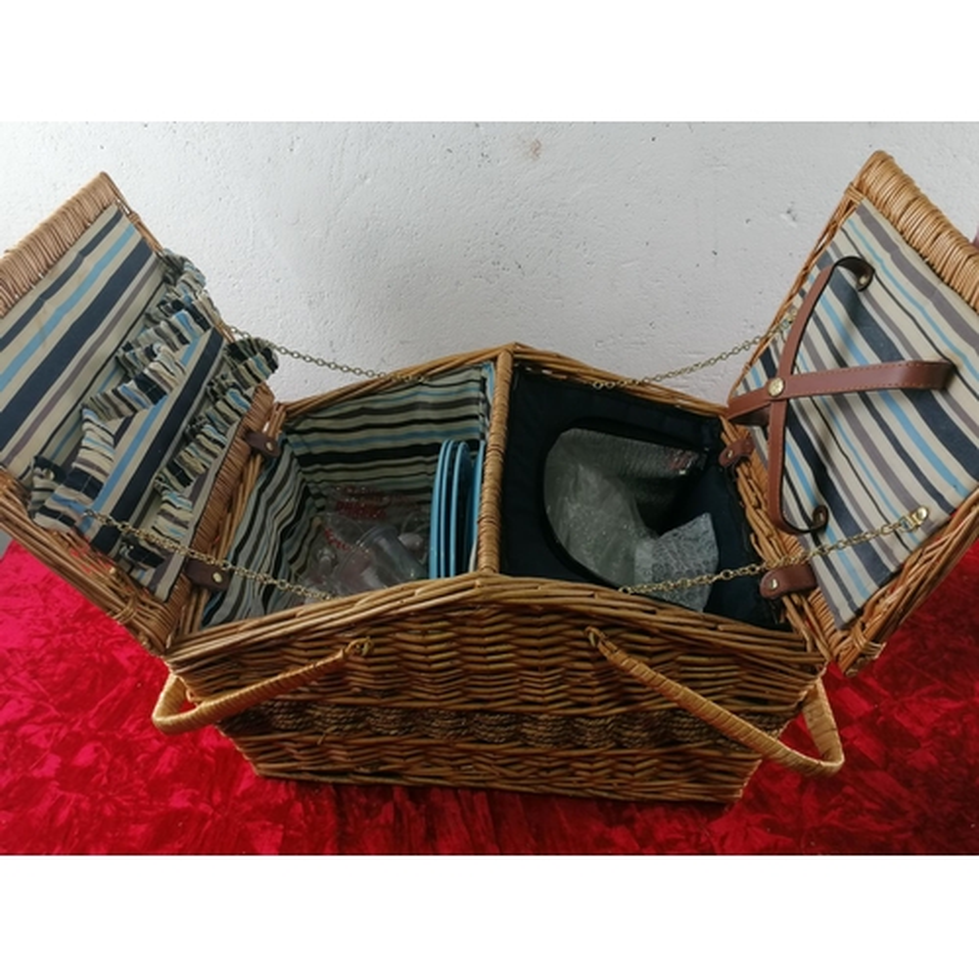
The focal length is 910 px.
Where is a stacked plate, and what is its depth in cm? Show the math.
Position in the image: (455, 510)
Opposite edges: (447, 576), (463, 443)
Size in pixels = sqrt((463 - 447)^2 + (576 - 443)^2) = 134 px
Actual size: about 9.0 cm
Distance from the camera = focal length * actual size / size in pixels = 910 * 9.0 / 134 = 61.1 cm
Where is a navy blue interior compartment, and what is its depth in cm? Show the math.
Position in the image: (631, 421)
Opposite edges: (508, 425), (786, 627)
Size in pixels = sqrt((786 - 508)^2 + (627 - 425)^2) = 344 px
Actual size: about 25.5 cm
Distance from the camera = focal length * actual size / size in pixels = 910 * 25.5 / 344 = 67.5 cm
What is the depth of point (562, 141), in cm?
70.5
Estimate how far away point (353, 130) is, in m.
0.707
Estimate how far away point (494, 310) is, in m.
0.818
